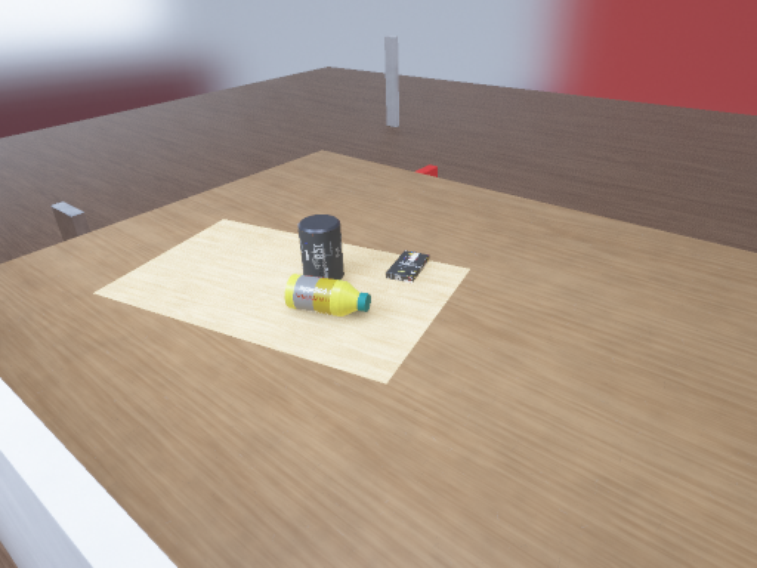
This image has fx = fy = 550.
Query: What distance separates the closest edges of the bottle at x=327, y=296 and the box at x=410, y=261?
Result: 104 millimeters.
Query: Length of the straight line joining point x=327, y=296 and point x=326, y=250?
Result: 110 millimeters.
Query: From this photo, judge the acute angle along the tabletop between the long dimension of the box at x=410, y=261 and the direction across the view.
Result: 66 deg.
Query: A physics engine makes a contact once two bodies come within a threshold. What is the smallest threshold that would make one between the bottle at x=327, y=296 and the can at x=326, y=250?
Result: 37 millimeters.
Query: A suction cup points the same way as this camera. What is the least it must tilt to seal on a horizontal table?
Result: 59 deg.
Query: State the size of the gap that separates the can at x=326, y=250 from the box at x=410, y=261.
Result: 76 millimeters.
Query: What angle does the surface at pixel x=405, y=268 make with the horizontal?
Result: 1 deg.
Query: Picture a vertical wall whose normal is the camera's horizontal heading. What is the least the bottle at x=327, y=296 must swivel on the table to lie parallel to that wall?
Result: 19 deg.
